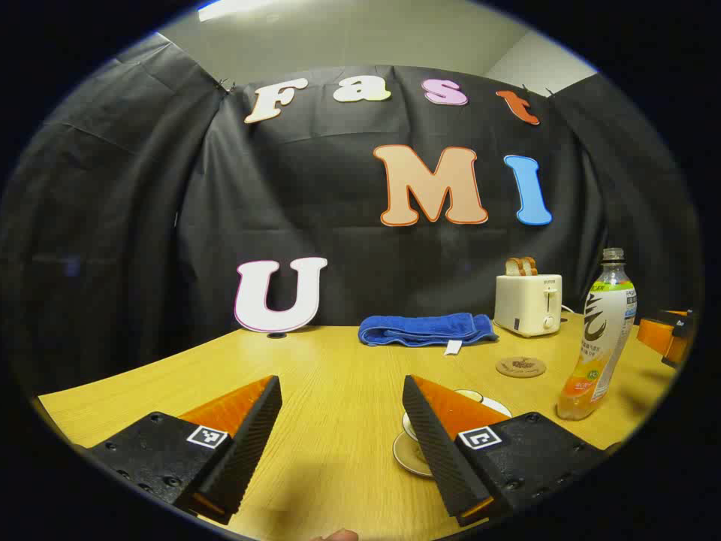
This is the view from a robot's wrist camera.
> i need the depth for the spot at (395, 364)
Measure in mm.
417 millimetres
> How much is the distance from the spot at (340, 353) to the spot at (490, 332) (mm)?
375 millimetres
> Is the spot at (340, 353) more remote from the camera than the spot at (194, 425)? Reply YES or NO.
YES
